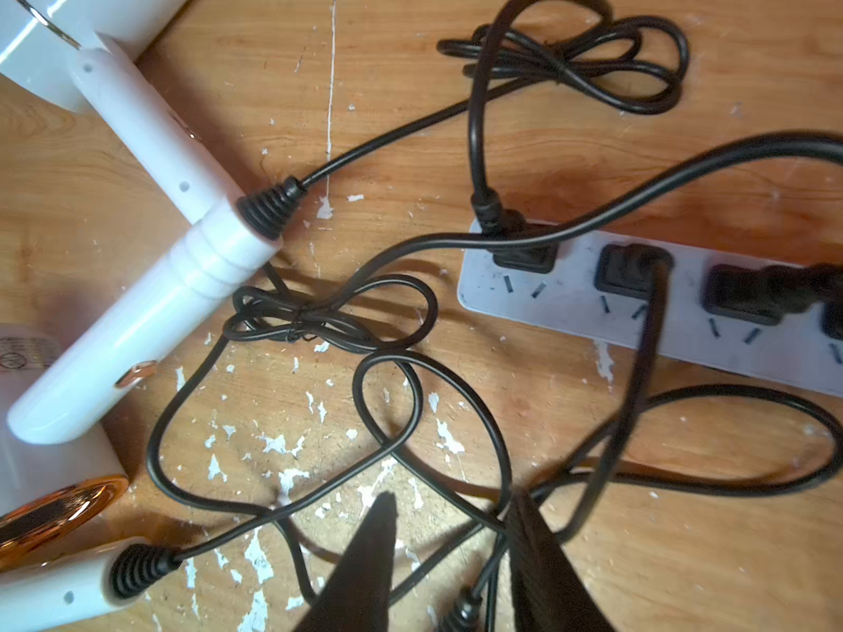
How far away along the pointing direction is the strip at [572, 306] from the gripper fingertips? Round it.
The fingertips would come level with the strip at [572, 306] after a forward move of 8 centimetres.

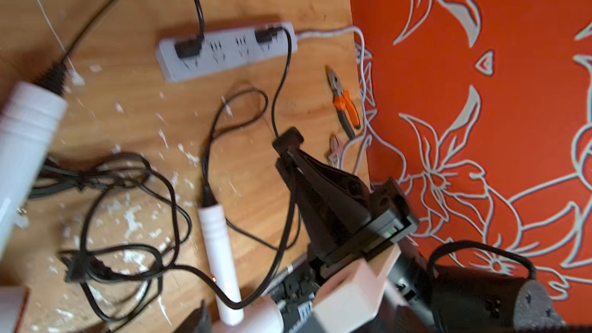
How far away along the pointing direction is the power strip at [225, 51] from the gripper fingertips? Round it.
The fingertips would come level with the power strip at [225, 51] after a forward move of 33 centimetres.

